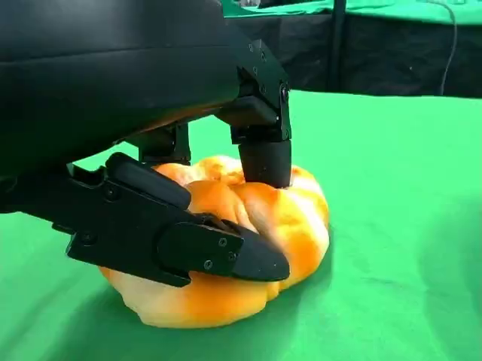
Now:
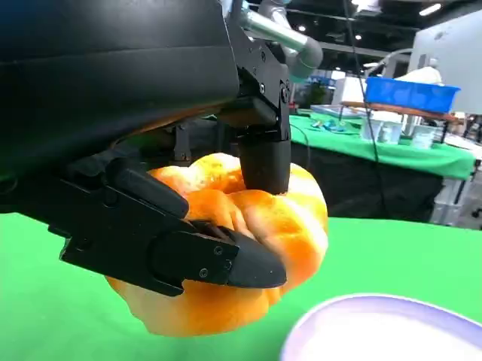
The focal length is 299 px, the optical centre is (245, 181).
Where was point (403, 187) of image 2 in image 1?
out of view
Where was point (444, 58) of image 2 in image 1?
out of view
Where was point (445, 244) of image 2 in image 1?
out of view
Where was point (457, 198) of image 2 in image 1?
out of view
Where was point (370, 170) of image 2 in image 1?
out of view
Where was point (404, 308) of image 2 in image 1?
out of view
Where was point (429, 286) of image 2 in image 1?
out of view
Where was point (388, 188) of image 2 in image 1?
out of view
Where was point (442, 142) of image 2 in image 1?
out of view
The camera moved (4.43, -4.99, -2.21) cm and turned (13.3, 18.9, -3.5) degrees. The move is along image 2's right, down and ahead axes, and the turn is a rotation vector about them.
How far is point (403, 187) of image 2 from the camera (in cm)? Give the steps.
Match in image 1: out of view, so can't triangulate
Estimated depth ≈ 79.5 cm
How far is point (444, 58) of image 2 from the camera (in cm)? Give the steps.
Match in image 1: out of view, so can't triangulate
Estimated depth ≈ 119.3 cm
